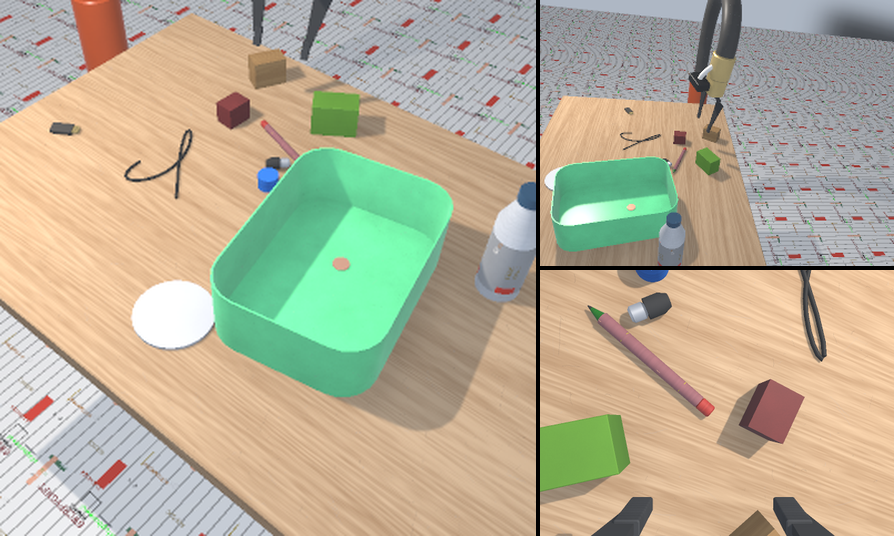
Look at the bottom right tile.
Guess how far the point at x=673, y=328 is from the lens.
25.1 centimetres
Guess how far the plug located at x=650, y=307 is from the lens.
23.3 centimetres
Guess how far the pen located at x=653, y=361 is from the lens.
23.7 centimetres
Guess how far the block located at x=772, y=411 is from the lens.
22.5 centimetres
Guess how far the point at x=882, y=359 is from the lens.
27.7 centimetres
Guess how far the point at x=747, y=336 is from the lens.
26.0 centimetres
